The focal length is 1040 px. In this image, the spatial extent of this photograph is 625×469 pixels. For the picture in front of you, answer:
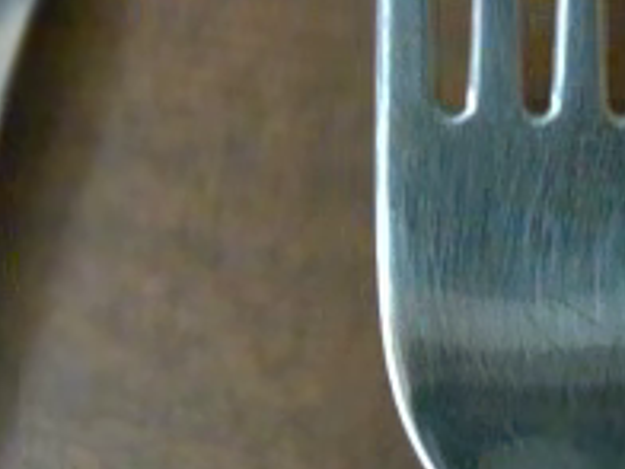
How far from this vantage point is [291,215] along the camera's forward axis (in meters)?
0.099

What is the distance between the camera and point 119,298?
0.103 metres

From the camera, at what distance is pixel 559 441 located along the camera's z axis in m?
0.084

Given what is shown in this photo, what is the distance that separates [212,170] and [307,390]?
2.2 centimetres

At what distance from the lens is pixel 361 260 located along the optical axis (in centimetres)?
9.8

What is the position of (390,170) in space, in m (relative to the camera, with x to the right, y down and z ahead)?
(0.007, -0.005, 0.086)

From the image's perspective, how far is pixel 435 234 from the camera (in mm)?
85

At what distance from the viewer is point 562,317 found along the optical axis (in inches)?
3.29

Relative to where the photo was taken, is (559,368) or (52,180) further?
(52,180)

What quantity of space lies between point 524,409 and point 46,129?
0.051 metres

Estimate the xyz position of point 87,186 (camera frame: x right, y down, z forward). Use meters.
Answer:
(-0.020, -0.004, 0.103)

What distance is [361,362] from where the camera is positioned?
9.8 centimetres

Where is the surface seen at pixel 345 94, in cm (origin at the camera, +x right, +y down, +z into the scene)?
(0.3, -1.3, 9.7)

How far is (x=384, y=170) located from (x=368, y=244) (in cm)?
1.2

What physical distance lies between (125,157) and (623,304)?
0.157 ft

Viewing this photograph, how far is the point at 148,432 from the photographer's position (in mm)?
103

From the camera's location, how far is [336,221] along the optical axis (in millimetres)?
98

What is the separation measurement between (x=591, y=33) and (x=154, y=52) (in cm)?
4.0
